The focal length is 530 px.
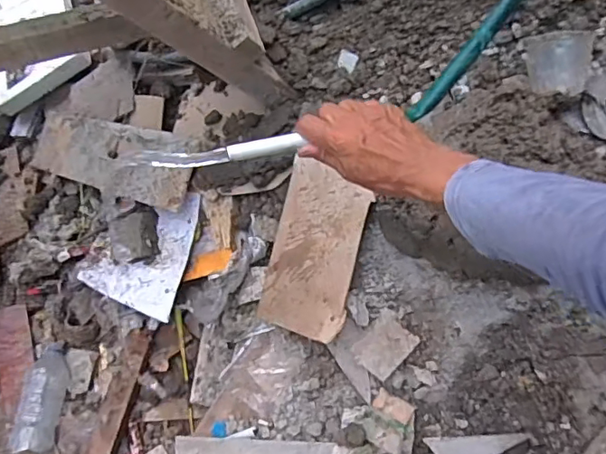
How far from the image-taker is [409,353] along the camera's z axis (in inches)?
33.12

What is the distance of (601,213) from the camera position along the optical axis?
0.37 metres

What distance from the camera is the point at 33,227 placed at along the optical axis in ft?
3.92

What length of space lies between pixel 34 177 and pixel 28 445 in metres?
0.59

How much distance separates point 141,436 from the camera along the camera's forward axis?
3.467 ft

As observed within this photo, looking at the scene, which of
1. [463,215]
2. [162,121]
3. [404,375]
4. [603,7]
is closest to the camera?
[463,215]

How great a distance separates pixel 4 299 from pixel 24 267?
0.436 ft

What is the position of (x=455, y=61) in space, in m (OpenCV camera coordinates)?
(0.167, -0.181, 0.596)

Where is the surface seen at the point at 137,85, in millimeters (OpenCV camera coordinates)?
(-334, -285, 1054)

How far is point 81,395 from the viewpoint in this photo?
108.1 centimetres

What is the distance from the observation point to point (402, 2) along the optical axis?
828mm

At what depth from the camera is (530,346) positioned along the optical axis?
0.82 meters

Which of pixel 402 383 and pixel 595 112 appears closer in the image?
pixel 595 112

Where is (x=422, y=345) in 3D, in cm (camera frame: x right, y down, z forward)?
(18.8, 18.7, 85.1)

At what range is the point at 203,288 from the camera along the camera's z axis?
1.02 metres

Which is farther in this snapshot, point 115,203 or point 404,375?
point 115,203

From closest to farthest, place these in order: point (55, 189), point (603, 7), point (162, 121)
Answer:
point (603, 7), point (162, 121), point (55, 189)

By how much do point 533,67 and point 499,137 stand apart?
111mm

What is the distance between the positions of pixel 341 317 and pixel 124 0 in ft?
1.76

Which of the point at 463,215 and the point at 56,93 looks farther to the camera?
the point at 56,93

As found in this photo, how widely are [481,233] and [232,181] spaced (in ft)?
1.78

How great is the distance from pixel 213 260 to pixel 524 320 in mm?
526

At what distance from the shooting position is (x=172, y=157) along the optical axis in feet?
1.88
